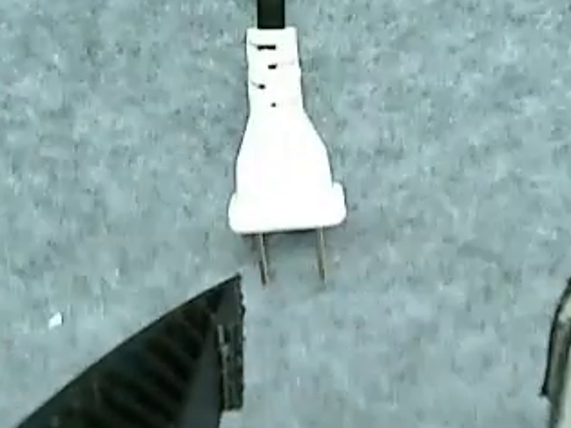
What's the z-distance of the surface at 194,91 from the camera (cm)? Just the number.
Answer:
16.7
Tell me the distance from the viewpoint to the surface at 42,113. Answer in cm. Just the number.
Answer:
17.1
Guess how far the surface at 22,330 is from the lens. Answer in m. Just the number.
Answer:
0.193
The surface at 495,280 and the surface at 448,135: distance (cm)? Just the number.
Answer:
3.6
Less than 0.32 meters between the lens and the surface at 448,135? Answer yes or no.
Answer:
Yes.
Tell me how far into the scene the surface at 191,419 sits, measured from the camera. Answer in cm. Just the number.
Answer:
10.4
